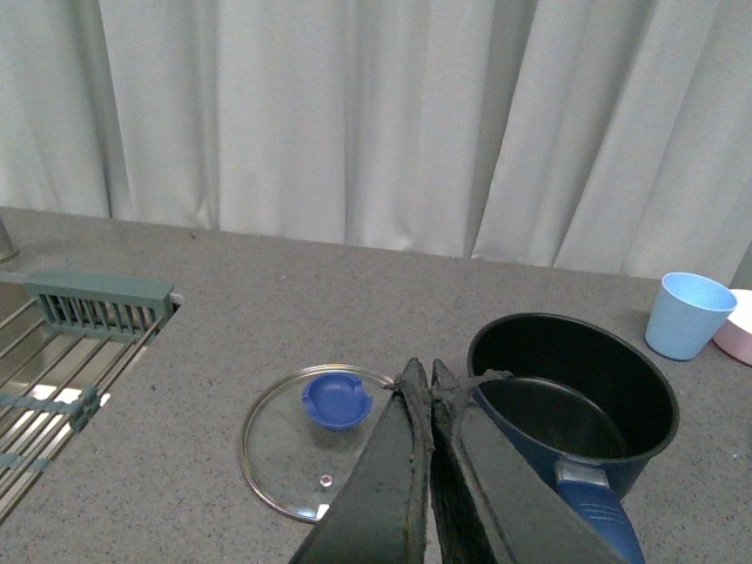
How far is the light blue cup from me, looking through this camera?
49.8cm.
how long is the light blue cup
10.1cm.
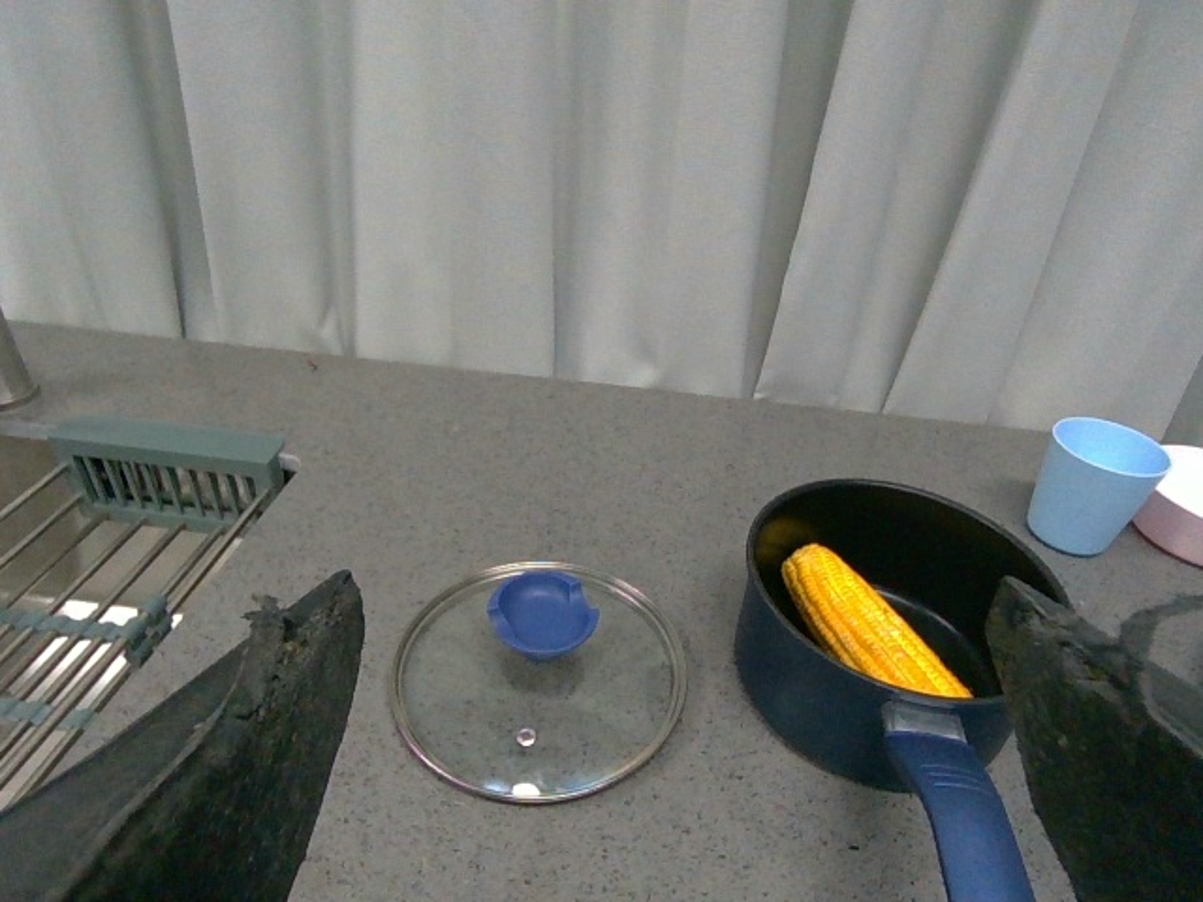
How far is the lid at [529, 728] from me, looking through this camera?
40.4cm.
